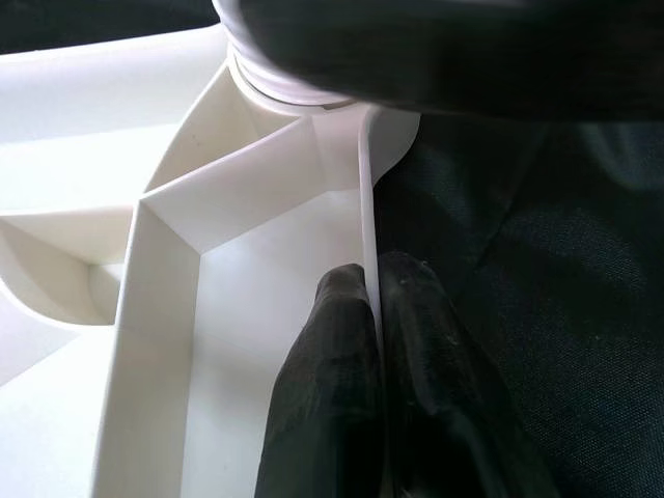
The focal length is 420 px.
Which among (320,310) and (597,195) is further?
(597,195)

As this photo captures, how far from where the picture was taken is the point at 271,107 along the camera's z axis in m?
0.134

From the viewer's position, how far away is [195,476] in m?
0.122

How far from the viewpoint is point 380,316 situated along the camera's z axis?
0.078m

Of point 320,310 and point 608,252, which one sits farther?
point 608,252

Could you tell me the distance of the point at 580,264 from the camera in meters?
0.142

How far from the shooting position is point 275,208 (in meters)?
0.155

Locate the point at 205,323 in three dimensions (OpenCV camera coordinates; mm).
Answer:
(-46, 27, 147)

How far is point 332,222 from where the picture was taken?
0.151 m

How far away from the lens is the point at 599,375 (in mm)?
126

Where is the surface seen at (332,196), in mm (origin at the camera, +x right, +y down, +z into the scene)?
(-1, -19, 156)

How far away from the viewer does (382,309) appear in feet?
0.258

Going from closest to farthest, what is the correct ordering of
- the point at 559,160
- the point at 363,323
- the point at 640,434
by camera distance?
the point at 363,323, the point at 640,434, the point at 559,160

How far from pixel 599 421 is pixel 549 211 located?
0.071m

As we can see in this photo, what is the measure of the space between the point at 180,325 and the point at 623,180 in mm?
170

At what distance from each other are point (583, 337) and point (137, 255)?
0.140m

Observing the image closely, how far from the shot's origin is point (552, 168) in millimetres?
158

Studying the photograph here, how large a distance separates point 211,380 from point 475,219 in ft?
0.351

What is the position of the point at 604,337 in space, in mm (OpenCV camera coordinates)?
(85, 29, 132)

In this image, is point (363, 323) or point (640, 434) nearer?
point (363, 323)

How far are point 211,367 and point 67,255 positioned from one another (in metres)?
0.080

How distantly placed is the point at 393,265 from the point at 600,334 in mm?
90

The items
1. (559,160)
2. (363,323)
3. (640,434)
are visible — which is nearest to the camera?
(363,323)
